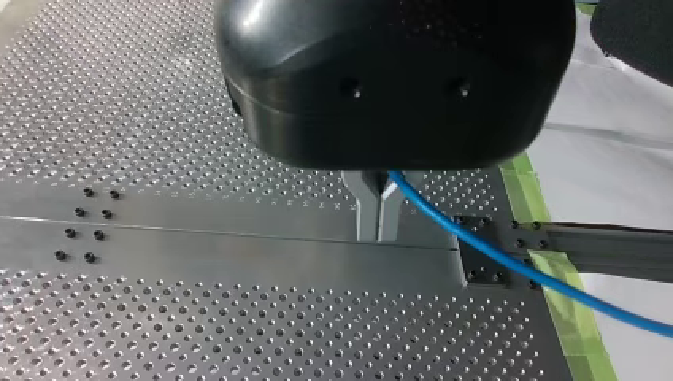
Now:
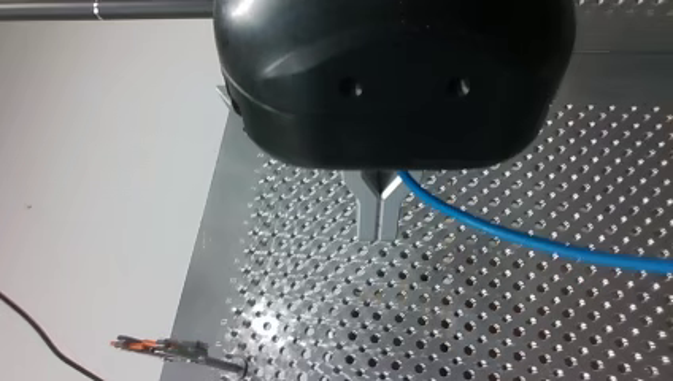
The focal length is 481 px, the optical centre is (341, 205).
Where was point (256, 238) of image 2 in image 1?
out of view
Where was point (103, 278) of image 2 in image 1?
out of view
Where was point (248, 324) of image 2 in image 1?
out of view
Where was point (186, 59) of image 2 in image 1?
out of view
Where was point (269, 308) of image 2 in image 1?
out of view
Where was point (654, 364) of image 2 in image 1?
out of view
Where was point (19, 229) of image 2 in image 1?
out of view
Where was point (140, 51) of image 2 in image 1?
out of view
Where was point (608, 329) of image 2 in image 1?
out of view
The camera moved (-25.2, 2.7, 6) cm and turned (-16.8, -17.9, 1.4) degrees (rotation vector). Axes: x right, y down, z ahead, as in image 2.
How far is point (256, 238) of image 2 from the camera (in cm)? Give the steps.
In image 1: out of view, so can't triangulate
Depth ≈ 48.1 cm
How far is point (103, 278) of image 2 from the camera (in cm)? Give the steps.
In image 1: out of view, so can't triangulate
Depth ≈ 51.4 cm
